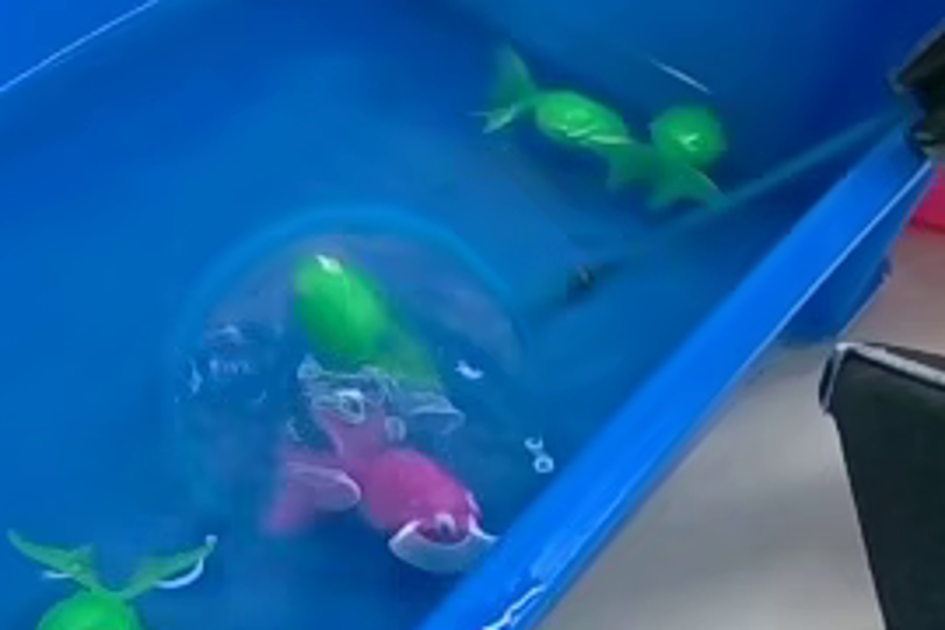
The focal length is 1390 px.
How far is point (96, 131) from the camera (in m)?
0.32
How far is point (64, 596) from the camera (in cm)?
24.0
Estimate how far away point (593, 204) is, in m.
0.33
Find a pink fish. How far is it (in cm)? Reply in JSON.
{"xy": [376, 477], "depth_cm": 25.5}
